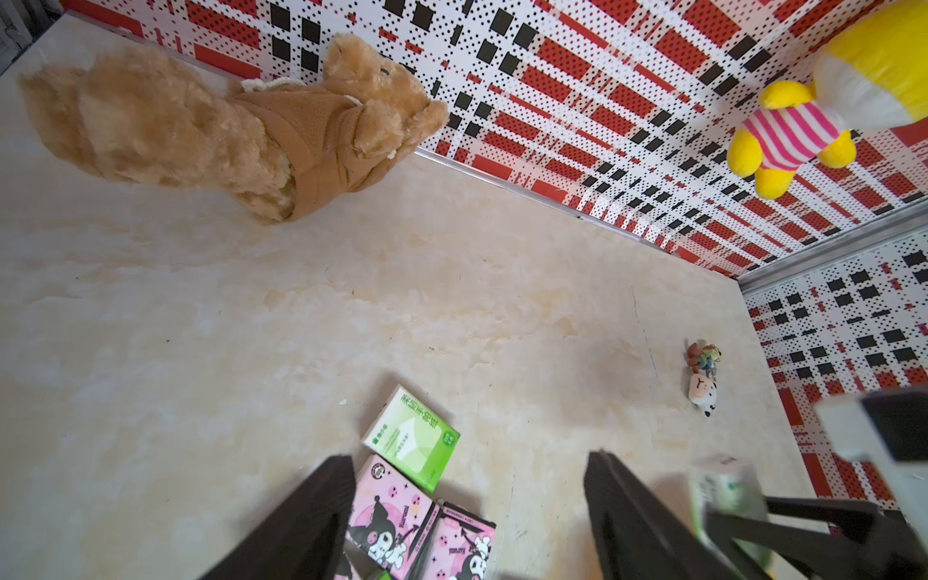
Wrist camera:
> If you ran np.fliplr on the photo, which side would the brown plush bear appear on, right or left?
right
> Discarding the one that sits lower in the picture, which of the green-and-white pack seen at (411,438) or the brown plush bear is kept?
the brown plush bear
